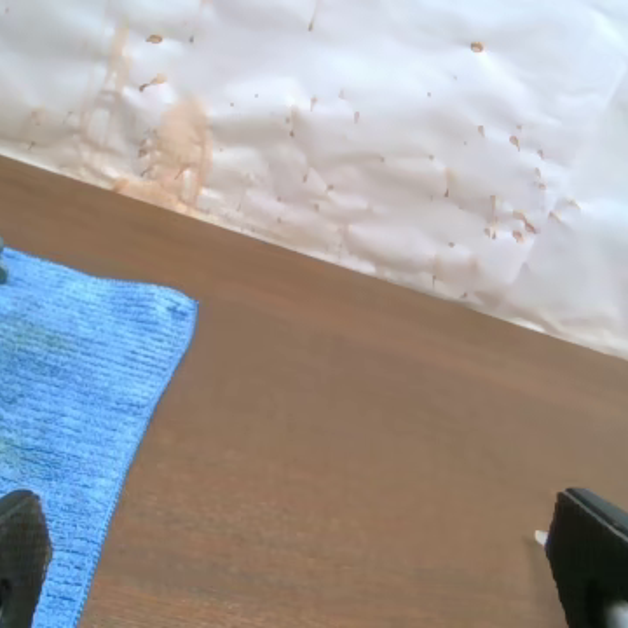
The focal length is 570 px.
The cloth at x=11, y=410 — depth? (Unit: millimetres) Answer in a sentence.

From where the picture was taken, the cloth is about 308 millimeters away.

In order to align with the cloth, should the arm translate left or right? Answer in a sentence.

From the hand's current position, the cloth is to the left.

